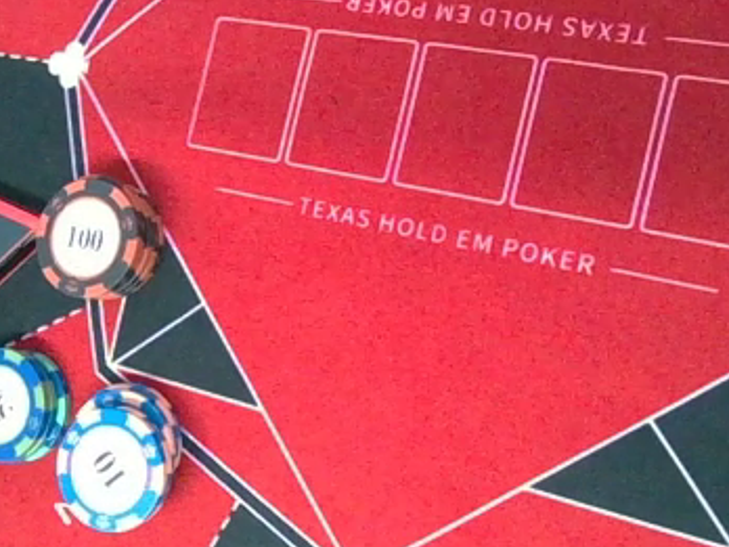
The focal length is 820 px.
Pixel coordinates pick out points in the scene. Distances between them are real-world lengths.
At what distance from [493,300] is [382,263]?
36mm

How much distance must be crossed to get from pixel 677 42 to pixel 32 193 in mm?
223

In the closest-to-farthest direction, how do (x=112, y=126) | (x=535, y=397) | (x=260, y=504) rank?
(x=535, y=397)
(x=260, y=504)
(x=112, y=126)

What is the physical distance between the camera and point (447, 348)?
249mm

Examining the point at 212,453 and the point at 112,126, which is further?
the point at 112,126

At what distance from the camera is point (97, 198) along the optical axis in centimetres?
26.9

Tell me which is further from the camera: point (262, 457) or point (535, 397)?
point (262, 457)

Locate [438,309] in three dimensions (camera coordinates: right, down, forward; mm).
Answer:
(22, 11, 251)

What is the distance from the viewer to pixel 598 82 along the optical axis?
0.243m

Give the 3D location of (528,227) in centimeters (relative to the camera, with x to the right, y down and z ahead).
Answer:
(4.8, -1.3, 24.5)

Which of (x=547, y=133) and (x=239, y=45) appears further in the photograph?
(x=239, y=45)

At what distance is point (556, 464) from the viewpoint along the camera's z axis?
23.7 centimetres

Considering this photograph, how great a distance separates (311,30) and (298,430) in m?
0.131

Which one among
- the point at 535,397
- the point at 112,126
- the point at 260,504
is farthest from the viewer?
the point at 112,126

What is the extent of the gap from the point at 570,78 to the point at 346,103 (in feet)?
0.228

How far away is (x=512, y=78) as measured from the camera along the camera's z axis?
25.1 cm

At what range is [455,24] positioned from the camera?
0.257 meters

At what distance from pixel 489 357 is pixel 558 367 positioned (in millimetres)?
20

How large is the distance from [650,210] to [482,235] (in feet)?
0.157

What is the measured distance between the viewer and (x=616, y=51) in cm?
24.3

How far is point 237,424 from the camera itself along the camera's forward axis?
0.872ft

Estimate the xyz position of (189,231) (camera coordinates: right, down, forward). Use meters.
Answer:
(-0.060, -0.014, 0.277)

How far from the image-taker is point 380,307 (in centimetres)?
25.6
